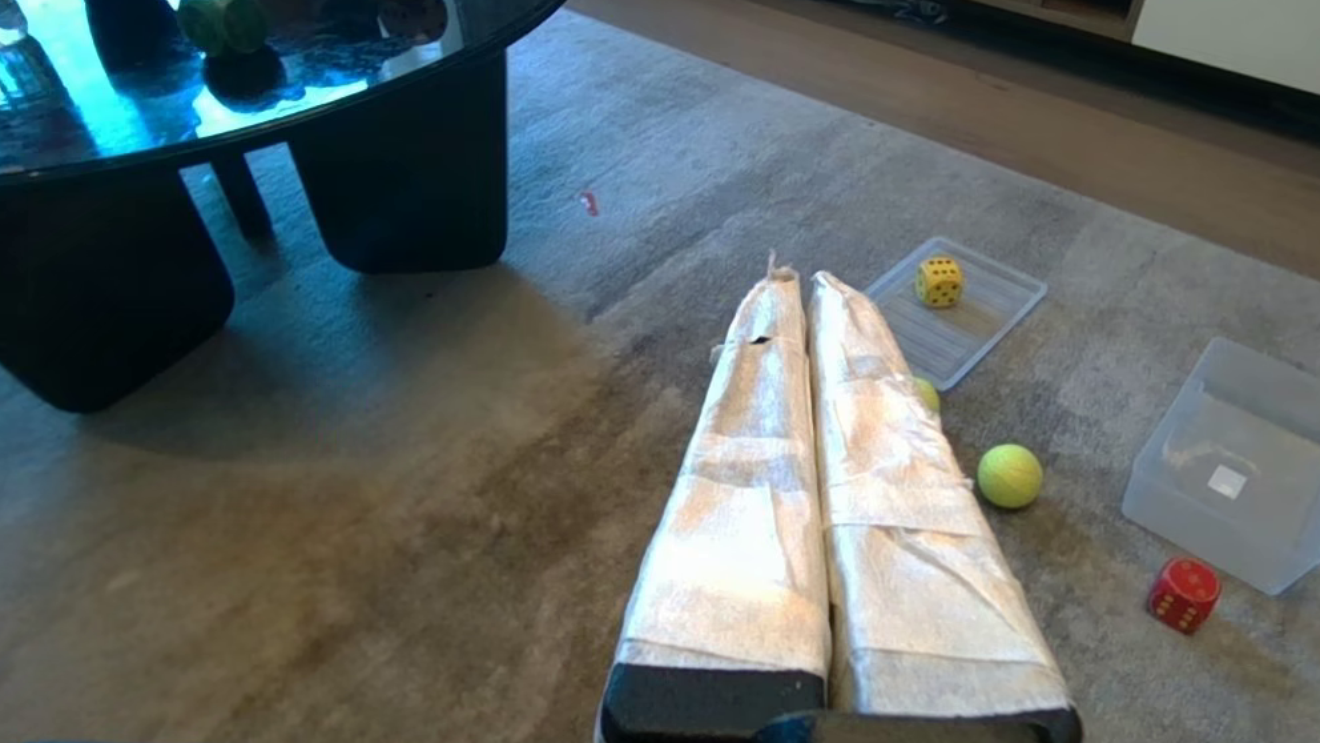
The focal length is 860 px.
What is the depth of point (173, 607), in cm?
83.1
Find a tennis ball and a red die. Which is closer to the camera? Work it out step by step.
Tennis ball: pixel (1013, 472), depth ≈ 88.8 cm
Red die: pixel (1190, 589), depth ≈ 79.3 cm
Comparison: 79.3 < 88.8
Closer to the camera: red die
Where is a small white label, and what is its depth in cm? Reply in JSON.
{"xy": [1226, 478], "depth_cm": 95.0}
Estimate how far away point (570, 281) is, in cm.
120.9
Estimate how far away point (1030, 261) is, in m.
1.244
